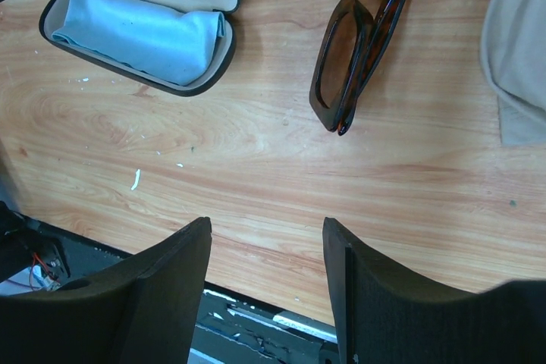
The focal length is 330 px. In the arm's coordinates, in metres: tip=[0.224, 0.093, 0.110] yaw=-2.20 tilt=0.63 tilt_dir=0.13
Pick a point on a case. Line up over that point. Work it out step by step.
Case: pixel (53, 17)
Spot straight below the gripper: (332, 157)
Offset right in the picture ≈ -0.211 m
Offset up in the picture ≈ 0.090 m
Picture right, in the arm's axes = (cos(yaw), sin(yaw)) = (cos(-2.20), sin(-2.20)) = (-0.589, -0.808)
Picture up, in the arm's axes = (-sin(yaw), cos(yaw)) = (0.808, -0.589)
Move = offset right · picture right + offset up · picture up = -0.211 · (-0.589, -0.808) + 0.090 · (0.808, -0.589) = (0.197, 0.117) m
Goal = tip + move = (0.224, 0.093) + (0.197, 0.117) = (0.421, 0.210) m
Length of the move = √(0.197² + 0.117²) = 0.229 m
Lined up already (within 0.02 m)? 0.229 ≥ 0.02, so no
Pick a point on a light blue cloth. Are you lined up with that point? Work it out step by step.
Light blue cloth: pixel (158, 39)
Spot straight below the gripper: (332, 157)
Offset right in the picture ≈ -0.123 m
Offset up in the picture ≈ 0.075 m
Picture right, in the arm's axes = (cos(yaw), sin(yaw)) = (cos(-2.20), sin(-2.20)) = (-0.589, -0.808)
Picture up, in the arm's axes = (-sin(yaw), cos(yaw)) = (0.808, -0.589)
Move = offset right · picture right + offset up · picture up = -0.123 · (-0.589, -0.808) + 0.075 · (0.808, -0.589) = (0.133, 0.055) m
Goal = tip + move = (0.224, 0.093) + (0.133, 0.055) = (0.357, 0.148) m
Length of the move = √(0.133² + 0.055²) = 0.144 m
Lined up (within 0.02 m)? 0.144 ≥ 0.02, so no
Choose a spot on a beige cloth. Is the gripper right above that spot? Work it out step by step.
Beige cloth: pixel (542, 38)
Spot straight below the gripper: (332, 157)
Offset right in the picture ≈ 0.096 m
Offset up in the picture ≈ 0.077 m
Picture right, in the arm's axes = (cos(yaw), sin(yaw)) = (cos(-2.20), sin(-2.20)) = (-0.589, -0.808)
Picture up, in the arm's axes = (-sin(yaw), cos(yaw)) = (0.808, -0.589)
Move = offset right · picture right + offset up · picture up = 0.096 · (-0.589, -0.808) + 0.077 · (0.808, -0.589) = (0.006, -0.123) m
Goal = tip + move = (0.224, 0.093) + (0.006, -0.123) = (0.230, -0.030) m
Length of the move = √(0.006² + (-0.123)²) = 0.123 m
Lined up (within 0.02 m)? 0.123 ≥ 0.02, so no
